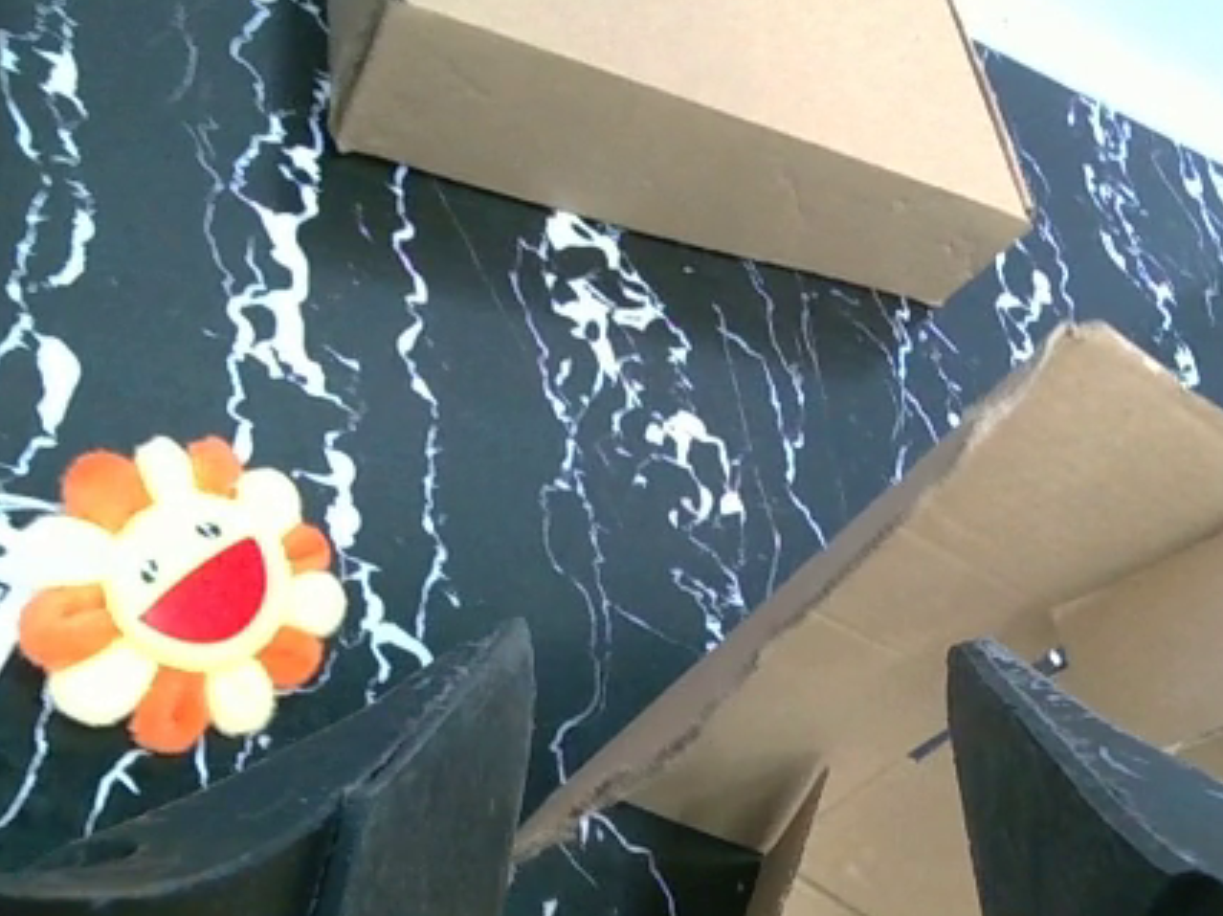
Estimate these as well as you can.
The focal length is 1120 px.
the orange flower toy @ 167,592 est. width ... 7 centimetres
